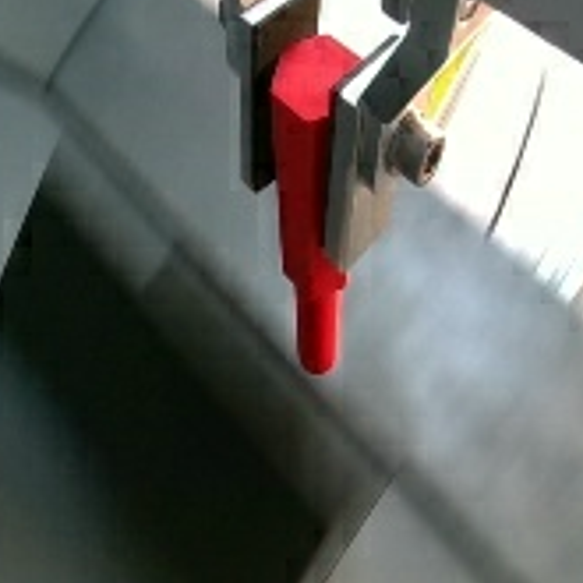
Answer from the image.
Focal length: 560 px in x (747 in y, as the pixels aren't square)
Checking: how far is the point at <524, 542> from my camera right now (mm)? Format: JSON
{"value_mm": 340}
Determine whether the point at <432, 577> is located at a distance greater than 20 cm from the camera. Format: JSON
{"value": true}
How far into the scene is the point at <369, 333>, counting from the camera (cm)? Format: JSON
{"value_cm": 40.1}
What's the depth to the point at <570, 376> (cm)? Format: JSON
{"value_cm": 40.3}
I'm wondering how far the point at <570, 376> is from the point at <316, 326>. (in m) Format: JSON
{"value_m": 0.303}
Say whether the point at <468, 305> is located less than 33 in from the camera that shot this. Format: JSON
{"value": true}
